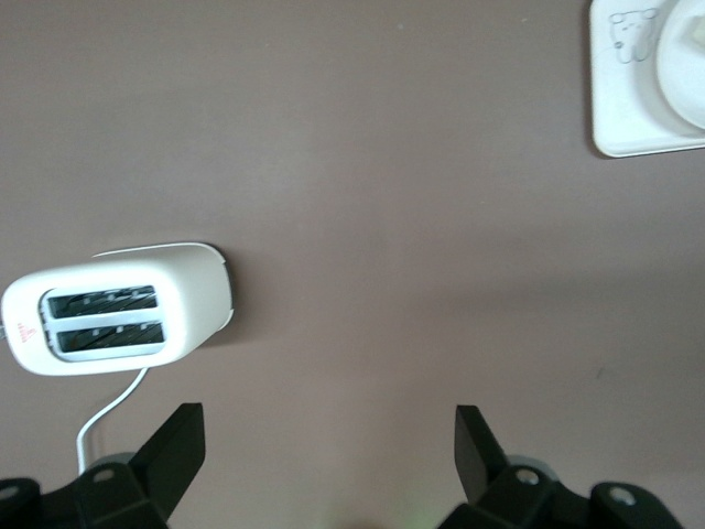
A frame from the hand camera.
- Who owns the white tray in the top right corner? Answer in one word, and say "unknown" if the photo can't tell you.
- Unknown
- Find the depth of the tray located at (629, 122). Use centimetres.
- About 57.4cm from the camera.
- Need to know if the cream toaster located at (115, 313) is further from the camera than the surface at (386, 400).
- No.
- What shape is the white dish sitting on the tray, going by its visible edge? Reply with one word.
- Round
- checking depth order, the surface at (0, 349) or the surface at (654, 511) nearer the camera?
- The surface at (654, 511) is closest.
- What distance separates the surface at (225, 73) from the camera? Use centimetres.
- Maybe 58.9cm.
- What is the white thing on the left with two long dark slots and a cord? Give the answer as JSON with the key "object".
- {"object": "toaster"}
